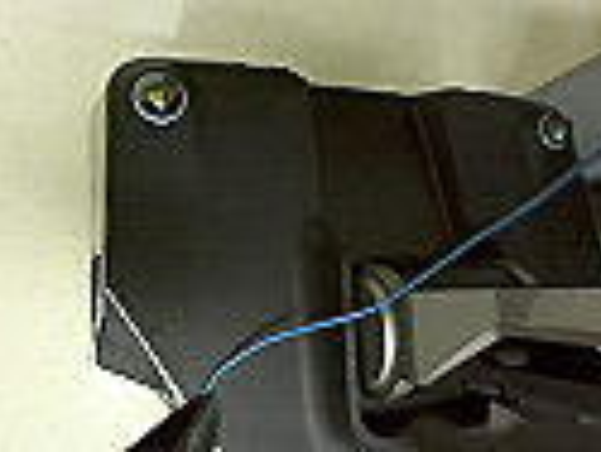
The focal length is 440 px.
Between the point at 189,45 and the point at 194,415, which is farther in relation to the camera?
the point at 189,45

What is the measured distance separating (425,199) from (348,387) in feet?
0.920

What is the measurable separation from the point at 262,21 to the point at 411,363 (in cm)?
70.7

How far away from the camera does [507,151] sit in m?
0.605

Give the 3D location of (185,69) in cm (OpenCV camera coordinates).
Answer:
(-12.5, -16.9, 46.8)

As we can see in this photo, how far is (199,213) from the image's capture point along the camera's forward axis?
0.438 meters

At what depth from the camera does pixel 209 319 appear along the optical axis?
411 mm

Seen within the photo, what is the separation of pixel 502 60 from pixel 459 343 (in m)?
0.919

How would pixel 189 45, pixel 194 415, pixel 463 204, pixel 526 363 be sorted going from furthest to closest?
pixel 189 45
pixel 463 204
pixel 526 363
pixel 194 415

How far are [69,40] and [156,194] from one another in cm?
44.5

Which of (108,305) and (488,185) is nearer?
(108,305)

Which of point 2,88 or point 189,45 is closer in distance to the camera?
point 2,88

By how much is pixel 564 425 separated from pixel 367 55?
0.801m

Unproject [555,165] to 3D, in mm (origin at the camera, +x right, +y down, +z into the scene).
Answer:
(356, -84, 625)

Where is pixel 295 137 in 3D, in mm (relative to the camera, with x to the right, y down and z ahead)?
(-6, -100, 491)

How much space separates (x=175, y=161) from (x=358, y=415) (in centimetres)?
30.3

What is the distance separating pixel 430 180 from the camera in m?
0.586

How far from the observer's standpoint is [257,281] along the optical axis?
17.00 inches

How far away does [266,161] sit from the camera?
0.473 metres

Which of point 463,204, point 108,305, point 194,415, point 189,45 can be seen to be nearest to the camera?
point 194,415

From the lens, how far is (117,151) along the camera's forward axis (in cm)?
42.9

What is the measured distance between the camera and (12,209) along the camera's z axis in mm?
635

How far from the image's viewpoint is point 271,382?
1.341ft
